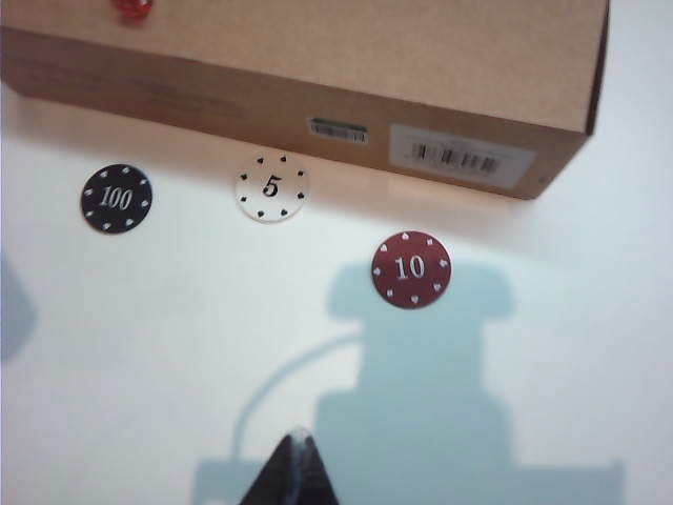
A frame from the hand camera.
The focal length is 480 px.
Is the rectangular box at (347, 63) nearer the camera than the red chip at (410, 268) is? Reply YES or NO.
YES
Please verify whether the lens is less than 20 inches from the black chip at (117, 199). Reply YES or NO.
YES
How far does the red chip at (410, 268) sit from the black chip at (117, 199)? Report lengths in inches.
Between the black chip at (117, 199) and the red chip at (410, 268), the distance is 6.2 inches.
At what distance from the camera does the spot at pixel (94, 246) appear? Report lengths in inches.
Measured from the camera, the spot at pixel (94, 246) is 9.9 inches away.
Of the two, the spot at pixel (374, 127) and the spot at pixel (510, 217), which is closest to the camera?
Checking the spot at pixel (374, 127) against the spot at pixel (510, 217), the one with less depth is the spot at pixel (374, 127).
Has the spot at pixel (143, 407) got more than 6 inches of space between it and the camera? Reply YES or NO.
YES
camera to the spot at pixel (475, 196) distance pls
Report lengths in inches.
In camera coordinates, the spot at pixel (475, 196) has a depth of 9.5 inches.
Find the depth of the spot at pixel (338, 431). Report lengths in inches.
The camera is separated from the spot at pixel (338, 431) by 8.8 inches.
